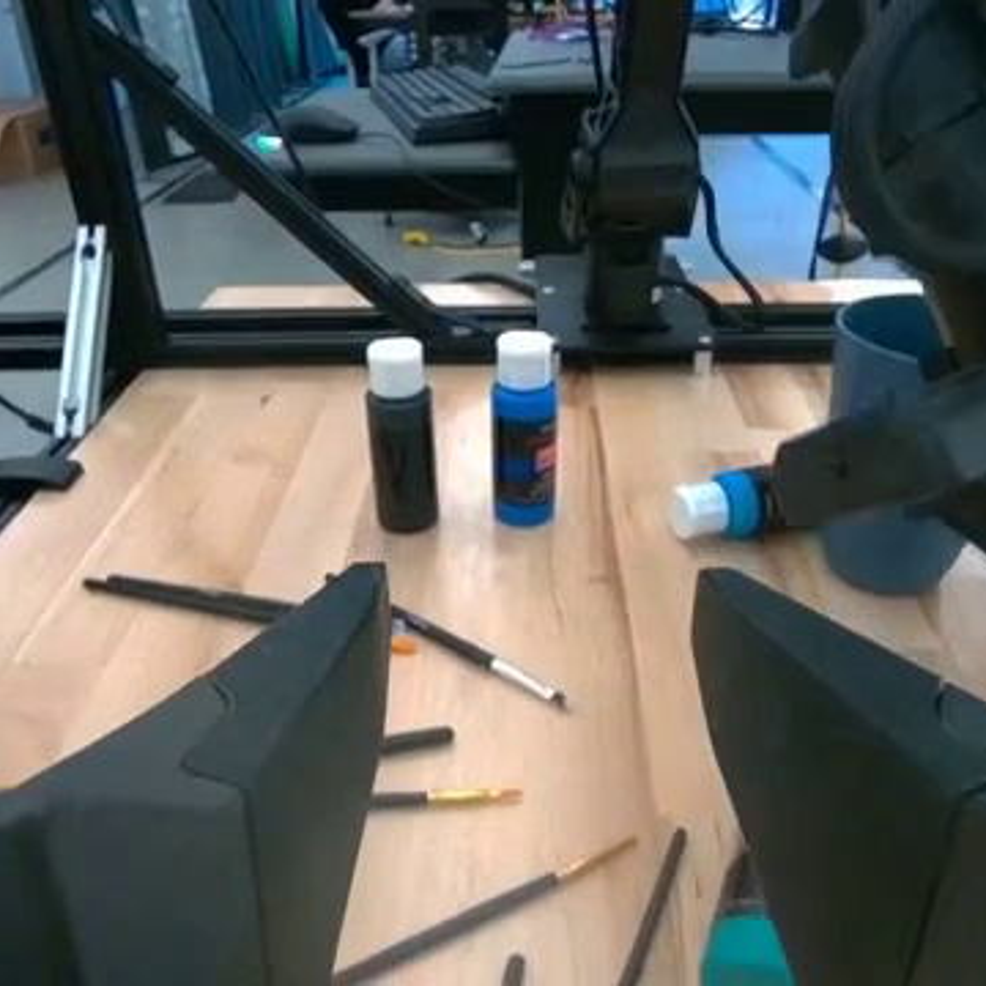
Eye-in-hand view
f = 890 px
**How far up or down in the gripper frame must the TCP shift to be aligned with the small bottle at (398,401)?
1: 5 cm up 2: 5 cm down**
2

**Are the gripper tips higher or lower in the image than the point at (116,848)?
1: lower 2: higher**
2

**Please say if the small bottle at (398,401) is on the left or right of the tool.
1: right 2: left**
2

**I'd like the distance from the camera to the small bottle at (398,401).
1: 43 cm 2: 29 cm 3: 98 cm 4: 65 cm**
1

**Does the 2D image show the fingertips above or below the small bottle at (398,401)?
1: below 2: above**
1

